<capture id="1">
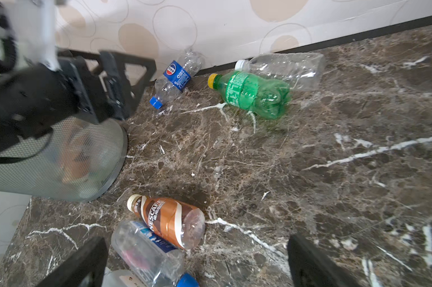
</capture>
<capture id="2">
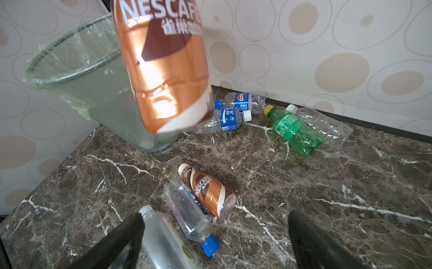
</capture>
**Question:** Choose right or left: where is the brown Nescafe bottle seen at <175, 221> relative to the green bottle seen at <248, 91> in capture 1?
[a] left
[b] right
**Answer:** a

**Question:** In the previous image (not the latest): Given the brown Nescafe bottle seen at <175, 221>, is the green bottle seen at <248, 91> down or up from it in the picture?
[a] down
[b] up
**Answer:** b

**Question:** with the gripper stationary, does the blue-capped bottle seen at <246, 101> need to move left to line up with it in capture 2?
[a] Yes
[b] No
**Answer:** a

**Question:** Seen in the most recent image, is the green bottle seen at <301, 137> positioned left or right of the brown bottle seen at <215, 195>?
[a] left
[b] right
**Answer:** b

